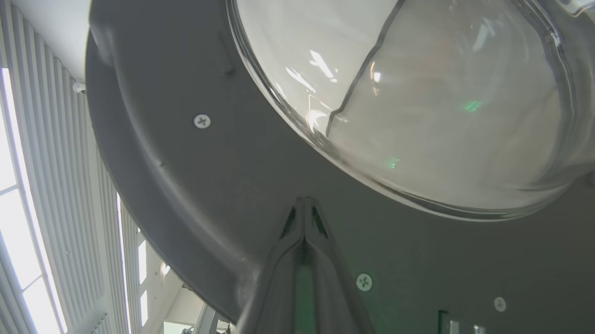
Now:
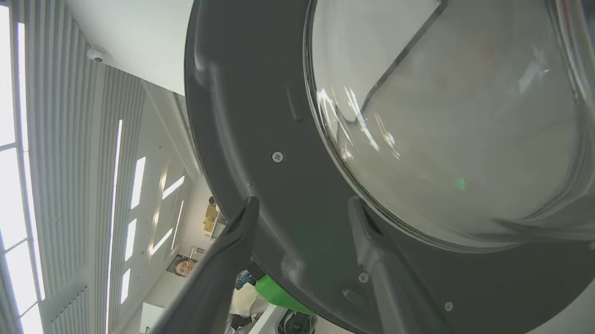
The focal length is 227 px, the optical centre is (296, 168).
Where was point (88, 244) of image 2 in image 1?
[102, 272]
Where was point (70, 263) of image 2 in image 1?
[87, 293]
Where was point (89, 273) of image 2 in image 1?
[107, 300]
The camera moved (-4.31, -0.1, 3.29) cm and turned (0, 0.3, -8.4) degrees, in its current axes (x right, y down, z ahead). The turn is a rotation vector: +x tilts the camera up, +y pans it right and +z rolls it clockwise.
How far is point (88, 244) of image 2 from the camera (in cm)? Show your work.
Match in image 1: (102, 272)
Lens distortion: too large to triangulate
Depth ≈ 209.9 cm
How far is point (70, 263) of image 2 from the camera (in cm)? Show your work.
Match in image 1: (87, 293)
Lens distortion: too large to triangulate
Depth ≈ 196.0 cm
